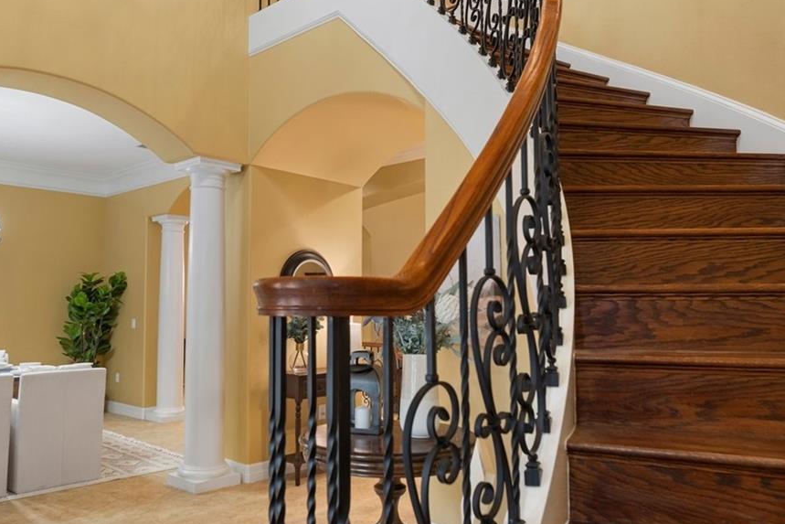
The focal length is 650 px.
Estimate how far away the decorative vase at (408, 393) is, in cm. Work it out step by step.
Edges: (421, 354), (416, 438)
Actual span ≈ 38.3 cm
Span in pixels = √((421 − 416)² + (438 − 354)²) = 84 px
Distance from the camera = focal length × actual span / span in pixels = 650 × 38.3 / 84 = 296.4 cm
